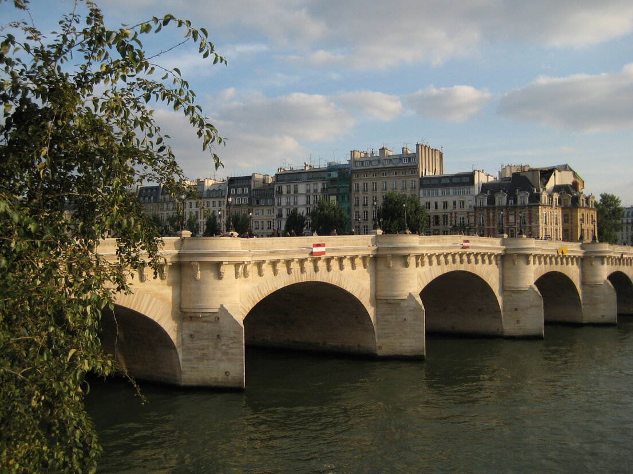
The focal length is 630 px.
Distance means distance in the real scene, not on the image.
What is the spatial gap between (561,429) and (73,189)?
1984cm

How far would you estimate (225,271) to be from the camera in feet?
83.1

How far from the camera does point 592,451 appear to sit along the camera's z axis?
20199 mm

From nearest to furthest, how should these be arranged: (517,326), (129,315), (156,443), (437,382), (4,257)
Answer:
(4,257)
(156,443)
(129,315)
(437,382)
(517,326)

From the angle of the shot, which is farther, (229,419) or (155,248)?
(229,419)

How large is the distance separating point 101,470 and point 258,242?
39.4ft

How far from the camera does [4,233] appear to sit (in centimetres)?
697

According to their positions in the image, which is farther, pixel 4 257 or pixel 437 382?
pixel 437 382

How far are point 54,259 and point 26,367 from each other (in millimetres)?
1381

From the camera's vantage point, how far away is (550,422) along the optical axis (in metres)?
23.2

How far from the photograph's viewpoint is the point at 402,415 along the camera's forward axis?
78.2 feet

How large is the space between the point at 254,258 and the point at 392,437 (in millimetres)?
9413

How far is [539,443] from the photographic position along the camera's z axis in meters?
20.9

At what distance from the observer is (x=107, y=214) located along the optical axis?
7934 mm

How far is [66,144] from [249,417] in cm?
1677

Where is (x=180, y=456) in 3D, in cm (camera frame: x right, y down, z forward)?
(-403, 652, 1882)

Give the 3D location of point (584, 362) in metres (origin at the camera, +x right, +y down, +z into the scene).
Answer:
(14.82, 6.97, 35.15)

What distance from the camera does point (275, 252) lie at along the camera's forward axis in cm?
2767

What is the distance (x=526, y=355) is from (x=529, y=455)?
18271 millimetres

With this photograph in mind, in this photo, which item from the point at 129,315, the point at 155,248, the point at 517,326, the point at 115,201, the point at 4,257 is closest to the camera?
the point at 4,257

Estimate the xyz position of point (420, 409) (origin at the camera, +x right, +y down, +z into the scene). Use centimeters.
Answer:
(405, 671, 2464)

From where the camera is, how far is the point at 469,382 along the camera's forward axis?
29840mm
